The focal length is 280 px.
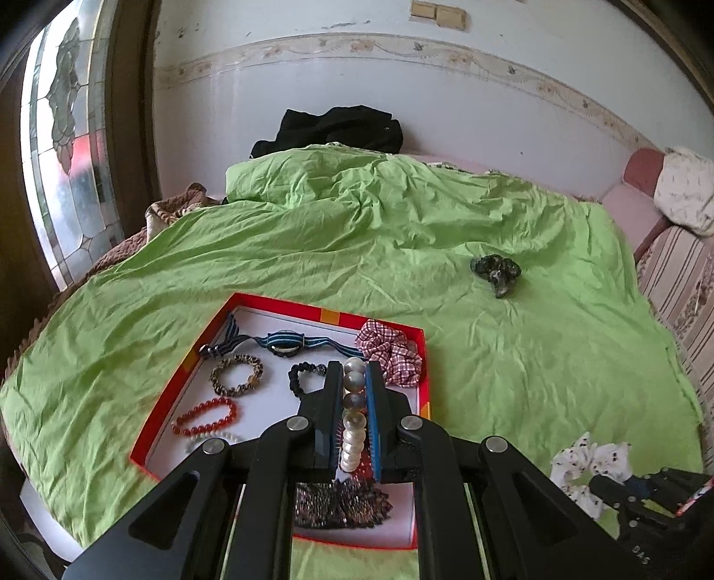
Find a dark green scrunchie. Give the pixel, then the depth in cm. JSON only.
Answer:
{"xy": [496, 270], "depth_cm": 46.1}

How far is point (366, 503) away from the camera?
0.531 ft

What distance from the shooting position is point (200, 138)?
0.812 m

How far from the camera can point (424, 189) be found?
0.559 metres

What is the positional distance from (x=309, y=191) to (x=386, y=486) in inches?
22.79

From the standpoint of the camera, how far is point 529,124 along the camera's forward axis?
0.619 m

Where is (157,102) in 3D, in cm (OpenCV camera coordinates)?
(-79.3, -78.8, 66.8)

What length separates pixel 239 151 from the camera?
2.751ft

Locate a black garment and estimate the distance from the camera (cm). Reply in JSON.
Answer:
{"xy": [330, 130], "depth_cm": 62.5}

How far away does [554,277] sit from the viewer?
51.8cm

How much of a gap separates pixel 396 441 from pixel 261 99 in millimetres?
1022

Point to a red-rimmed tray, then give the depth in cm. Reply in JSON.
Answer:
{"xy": [187, 362], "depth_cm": 26.5}

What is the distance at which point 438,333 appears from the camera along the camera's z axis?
384 millimetres

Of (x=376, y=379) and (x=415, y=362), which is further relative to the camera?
(x=415, y=362)

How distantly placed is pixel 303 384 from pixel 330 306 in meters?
0.146

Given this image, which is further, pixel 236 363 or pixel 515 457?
pixel 236 363

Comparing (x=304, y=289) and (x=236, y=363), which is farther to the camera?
(x=304, y=289)

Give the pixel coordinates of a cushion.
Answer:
(682, 191)

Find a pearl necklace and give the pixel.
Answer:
(352, 428)

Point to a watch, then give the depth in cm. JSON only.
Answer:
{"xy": [283, 343], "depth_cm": 32.4}

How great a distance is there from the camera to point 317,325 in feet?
1.195

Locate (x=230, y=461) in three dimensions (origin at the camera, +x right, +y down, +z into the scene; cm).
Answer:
(-3.8, 5.0, 6.7)

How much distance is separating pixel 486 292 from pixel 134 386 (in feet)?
1.900
